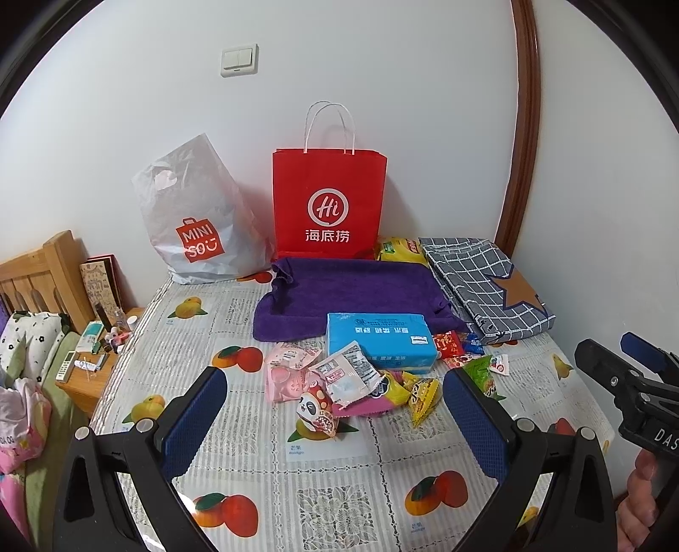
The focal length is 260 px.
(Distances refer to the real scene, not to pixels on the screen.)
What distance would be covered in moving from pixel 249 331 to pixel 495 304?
51.2cm

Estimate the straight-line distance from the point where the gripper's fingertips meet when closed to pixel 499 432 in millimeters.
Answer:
86

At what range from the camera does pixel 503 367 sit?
14.36 inches

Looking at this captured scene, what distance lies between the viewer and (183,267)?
0.507 m

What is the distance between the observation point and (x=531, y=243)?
0.620 metres

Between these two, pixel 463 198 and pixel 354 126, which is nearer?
pixel 354 126

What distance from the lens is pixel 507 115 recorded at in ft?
1.671

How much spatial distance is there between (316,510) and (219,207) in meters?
0.502

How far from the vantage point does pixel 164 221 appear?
438mm

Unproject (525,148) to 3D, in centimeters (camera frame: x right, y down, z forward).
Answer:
(57.3, -44.0, 53.3)

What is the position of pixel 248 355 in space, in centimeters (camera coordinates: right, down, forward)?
(-13.7, 9.6, 39.1)

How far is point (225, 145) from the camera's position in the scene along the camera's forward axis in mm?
517

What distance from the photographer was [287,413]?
1.036ft

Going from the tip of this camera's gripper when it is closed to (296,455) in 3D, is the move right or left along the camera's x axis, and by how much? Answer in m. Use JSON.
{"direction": "left", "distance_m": 0.045}

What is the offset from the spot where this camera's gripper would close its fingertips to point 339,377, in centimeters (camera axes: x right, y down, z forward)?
(0.5, 5.8, 15.2)

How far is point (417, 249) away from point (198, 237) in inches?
20.76

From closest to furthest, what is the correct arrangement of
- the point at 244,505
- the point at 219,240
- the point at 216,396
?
1. the point at 216,396
2. the point at 244,505
3. the point at 219,240

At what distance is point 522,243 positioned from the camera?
0.661 m

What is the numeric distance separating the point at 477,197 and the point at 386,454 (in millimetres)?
726

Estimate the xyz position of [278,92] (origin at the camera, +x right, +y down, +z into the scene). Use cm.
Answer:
(-13.1, -47.1, 46.2)

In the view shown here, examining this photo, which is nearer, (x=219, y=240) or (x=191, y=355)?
(x=191, y=355)

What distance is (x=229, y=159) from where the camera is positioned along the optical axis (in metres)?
0.538

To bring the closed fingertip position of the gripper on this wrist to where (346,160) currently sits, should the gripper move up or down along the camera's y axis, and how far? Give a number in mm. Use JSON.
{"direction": "up", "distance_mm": 299}

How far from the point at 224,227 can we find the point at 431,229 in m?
0.559

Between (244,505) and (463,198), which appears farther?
(463,198)

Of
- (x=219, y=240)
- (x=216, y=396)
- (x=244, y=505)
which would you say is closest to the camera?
(x=216, y=396)

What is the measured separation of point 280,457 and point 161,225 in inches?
19.22
